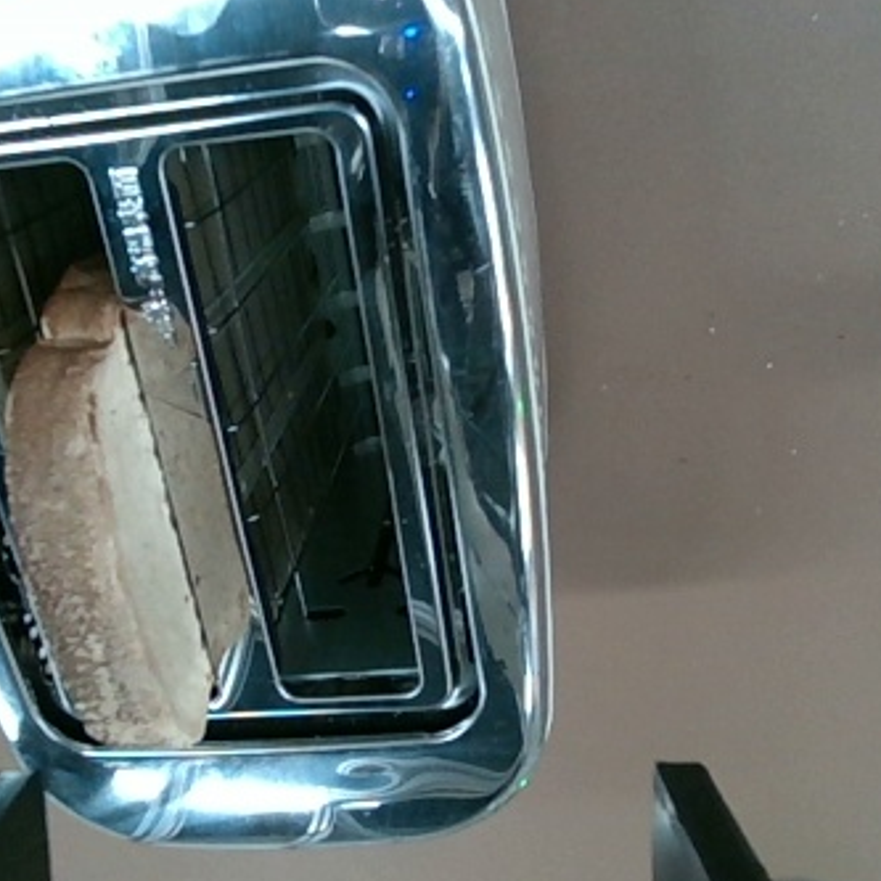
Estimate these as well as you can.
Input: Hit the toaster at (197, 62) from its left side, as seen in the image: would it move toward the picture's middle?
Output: Yes.
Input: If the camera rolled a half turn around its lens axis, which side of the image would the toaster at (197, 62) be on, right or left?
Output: Right.
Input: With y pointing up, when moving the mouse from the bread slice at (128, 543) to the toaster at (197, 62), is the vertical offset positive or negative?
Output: Positive.
